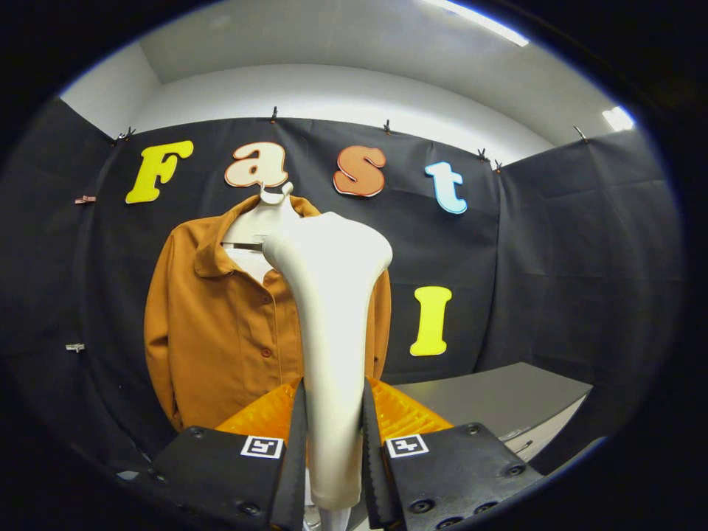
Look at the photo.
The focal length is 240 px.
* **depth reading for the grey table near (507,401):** 36cm
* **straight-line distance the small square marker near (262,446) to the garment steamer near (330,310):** 8cm
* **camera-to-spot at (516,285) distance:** 95cm
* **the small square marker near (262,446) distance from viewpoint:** 6cm
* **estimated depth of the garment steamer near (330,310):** 12cm
